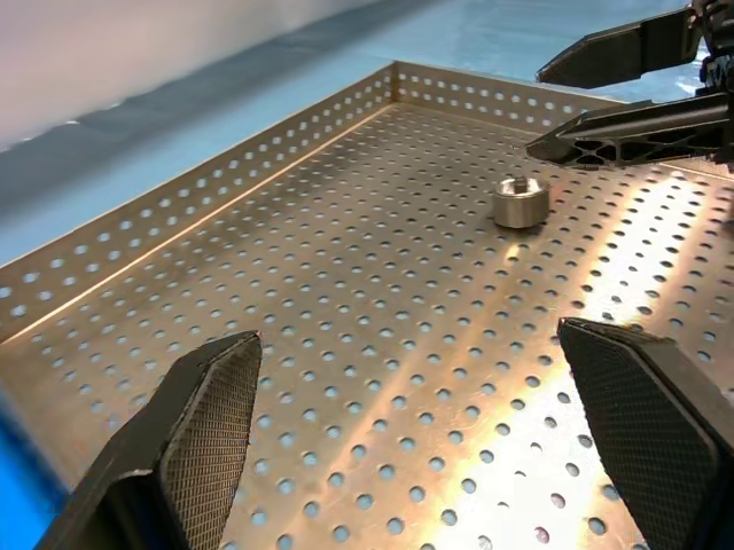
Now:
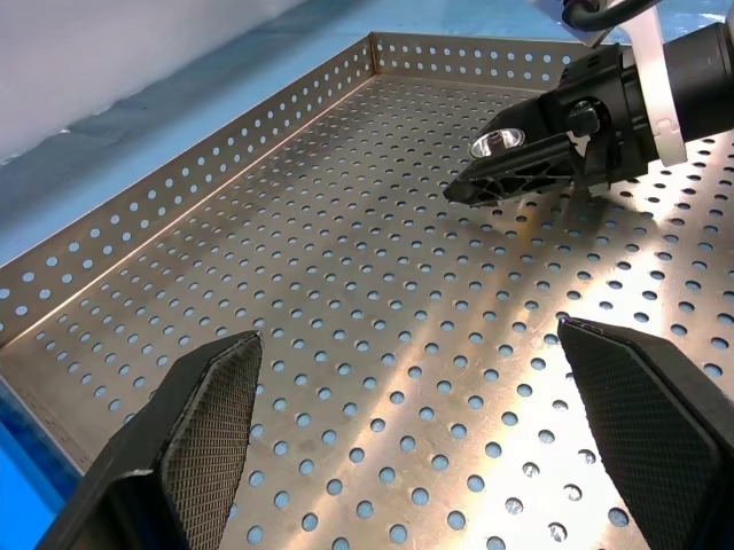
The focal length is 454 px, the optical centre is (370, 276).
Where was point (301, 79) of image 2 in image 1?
[324, 101]
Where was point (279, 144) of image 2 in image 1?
[295, 163]
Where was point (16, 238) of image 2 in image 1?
[16, 230]
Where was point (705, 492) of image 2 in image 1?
on the gripper
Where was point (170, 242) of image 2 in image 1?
[177, 252]
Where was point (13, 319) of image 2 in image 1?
[9, 319]
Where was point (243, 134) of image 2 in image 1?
[262, 150]
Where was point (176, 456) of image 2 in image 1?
on the gripper
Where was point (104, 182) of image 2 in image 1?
[112, 181]
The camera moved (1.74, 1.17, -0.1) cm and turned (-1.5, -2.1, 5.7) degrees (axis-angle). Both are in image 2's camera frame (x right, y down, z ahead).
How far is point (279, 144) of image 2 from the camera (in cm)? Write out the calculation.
In image 1: (295, 163)
Lens distortion: small
With the camera's turn undone = (295, 163) rotated by (1.5, 2.1, -5.7) degrees = (300, 158)
Parallax in x = 300 - 279 = 21 px
Pixels from centre = 300 - 370 = -70 px
Depth = (focal length * move right - pixels from centre * move ahead) / parallax = (454 * 1.74 - (-70) * (-0.1)) / 21 = (789.96 - 7) / 21 = 782.96 / 21 = 37.3 cm
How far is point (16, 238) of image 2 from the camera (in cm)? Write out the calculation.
In image 1: (16, 230)
Lens distortion: too large to triangulate
Estimated depth ≈ 34.2 cm
